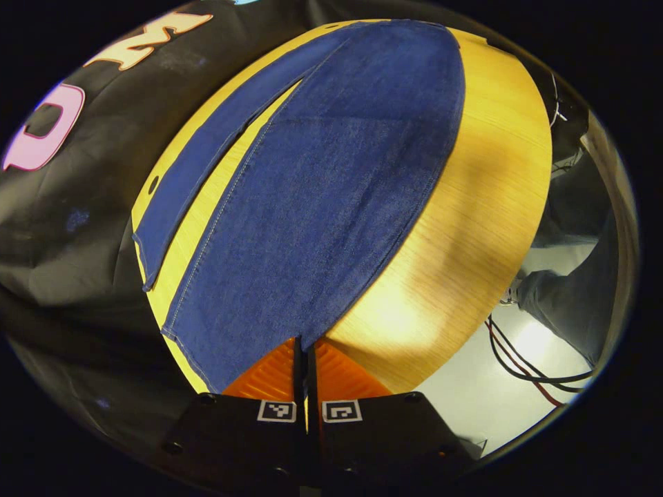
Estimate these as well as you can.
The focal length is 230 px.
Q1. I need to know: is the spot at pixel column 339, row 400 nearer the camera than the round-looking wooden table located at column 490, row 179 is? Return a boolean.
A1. true

